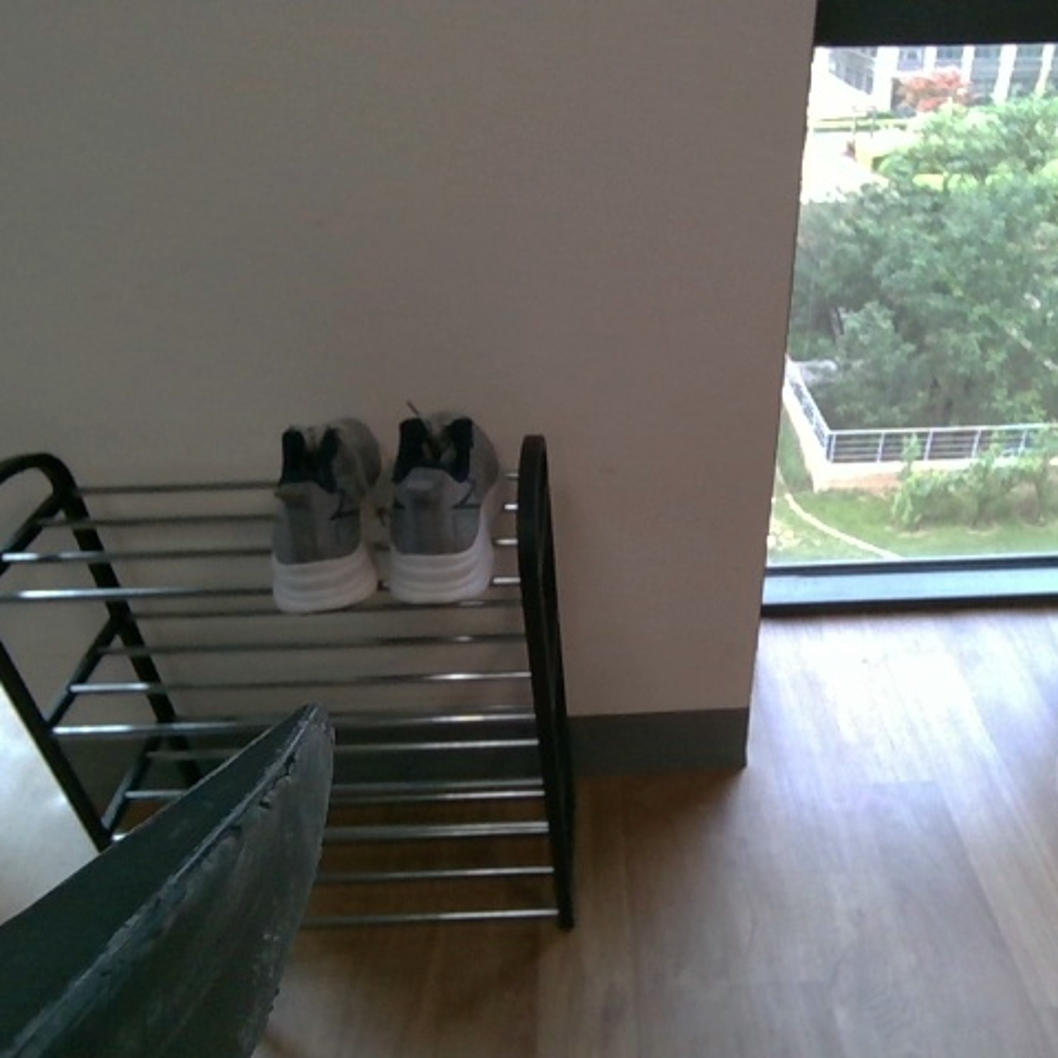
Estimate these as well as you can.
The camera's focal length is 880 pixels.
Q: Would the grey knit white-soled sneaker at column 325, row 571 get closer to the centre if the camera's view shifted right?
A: no
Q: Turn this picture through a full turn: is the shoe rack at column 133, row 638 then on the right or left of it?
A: left
